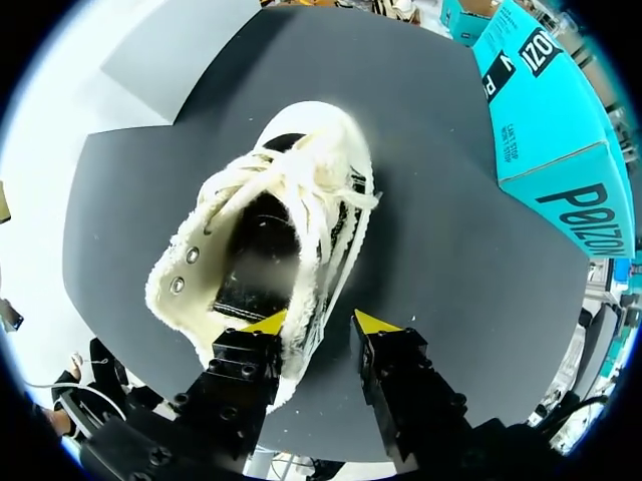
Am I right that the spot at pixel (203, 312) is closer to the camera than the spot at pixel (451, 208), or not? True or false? True
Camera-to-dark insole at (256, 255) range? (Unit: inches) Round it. Close to 5 inches.
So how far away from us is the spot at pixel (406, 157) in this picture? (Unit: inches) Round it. 7 inches.
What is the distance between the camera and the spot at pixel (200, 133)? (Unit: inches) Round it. 7 inches or so.
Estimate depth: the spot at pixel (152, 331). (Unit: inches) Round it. The camera is 7 inches from the spot at pixel (152, 331).
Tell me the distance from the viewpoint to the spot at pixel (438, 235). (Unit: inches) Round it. 7 inches or so.
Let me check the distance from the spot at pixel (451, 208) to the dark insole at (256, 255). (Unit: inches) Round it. Best guess: 7 inches.
